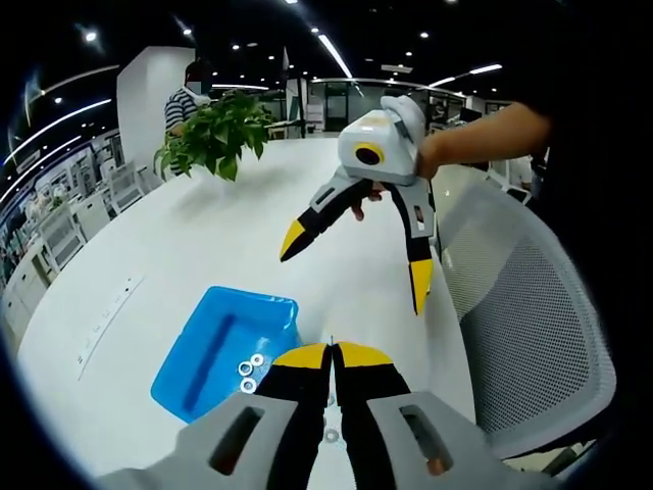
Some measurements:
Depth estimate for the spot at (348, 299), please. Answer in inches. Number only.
11.7
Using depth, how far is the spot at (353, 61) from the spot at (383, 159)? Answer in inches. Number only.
226.4
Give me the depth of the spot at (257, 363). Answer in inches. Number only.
8.2
